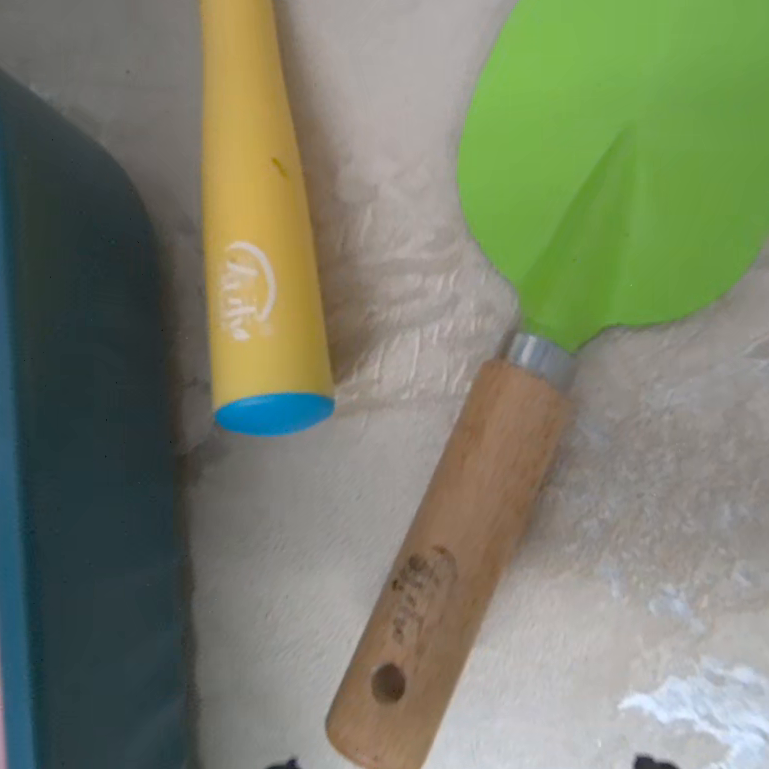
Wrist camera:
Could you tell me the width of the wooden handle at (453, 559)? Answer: 2.1cm.
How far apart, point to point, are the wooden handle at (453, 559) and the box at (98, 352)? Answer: 8.4cm.
